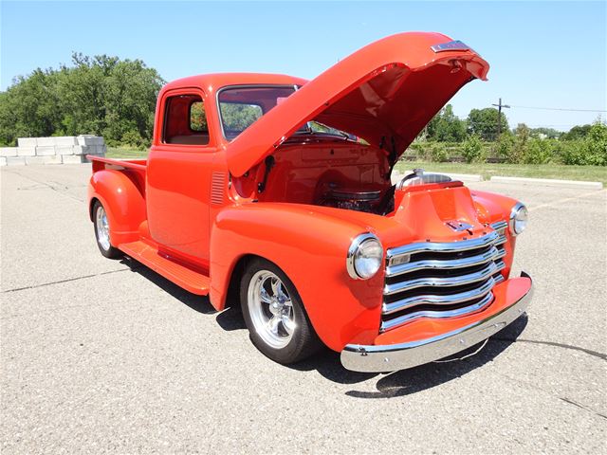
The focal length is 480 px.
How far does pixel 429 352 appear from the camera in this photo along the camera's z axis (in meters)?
2.54

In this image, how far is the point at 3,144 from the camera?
62.3 m

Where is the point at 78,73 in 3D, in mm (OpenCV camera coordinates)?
(-27131, -18564, 58094)

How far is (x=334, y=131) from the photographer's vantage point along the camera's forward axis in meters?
4.37

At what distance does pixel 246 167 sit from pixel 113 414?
1.77 m

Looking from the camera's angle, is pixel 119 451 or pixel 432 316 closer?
pixel 119 451

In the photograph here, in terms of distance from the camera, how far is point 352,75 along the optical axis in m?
2.82

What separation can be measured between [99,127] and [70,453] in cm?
6066

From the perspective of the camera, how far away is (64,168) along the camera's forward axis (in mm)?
20859

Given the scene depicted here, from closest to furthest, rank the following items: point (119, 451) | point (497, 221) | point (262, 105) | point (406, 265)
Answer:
point (119, 451) → point (406, 265) → point (497, 221) → point (262, 105)

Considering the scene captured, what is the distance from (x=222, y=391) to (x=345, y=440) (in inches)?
32.7

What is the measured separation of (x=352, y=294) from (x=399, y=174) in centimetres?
1253

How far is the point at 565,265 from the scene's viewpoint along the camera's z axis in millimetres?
5289

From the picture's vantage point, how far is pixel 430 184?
3264mm

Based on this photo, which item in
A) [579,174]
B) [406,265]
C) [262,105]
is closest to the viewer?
[406,265]

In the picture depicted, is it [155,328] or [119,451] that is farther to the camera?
[155,328]

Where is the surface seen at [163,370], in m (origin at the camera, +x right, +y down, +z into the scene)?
(-0.90, 0.92, 3.10)

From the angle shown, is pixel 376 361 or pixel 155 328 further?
pixel 155 328

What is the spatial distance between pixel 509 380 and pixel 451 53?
1.97 meters

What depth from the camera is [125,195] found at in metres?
5.25

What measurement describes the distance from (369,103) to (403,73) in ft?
2.00

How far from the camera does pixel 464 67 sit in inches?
123

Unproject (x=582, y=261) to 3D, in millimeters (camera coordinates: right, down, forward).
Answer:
(3172, 382, 5477)
